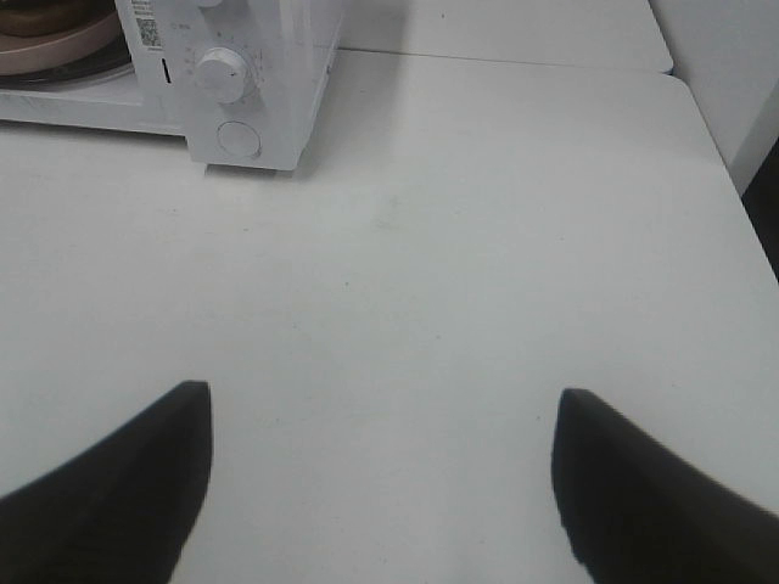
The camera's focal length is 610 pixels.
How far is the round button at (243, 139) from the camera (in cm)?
52.1
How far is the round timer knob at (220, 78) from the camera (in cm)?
46.6
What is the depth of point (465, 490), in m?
0.349
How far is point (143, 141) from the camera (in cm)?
56.4
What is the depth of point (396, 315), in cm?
43.5
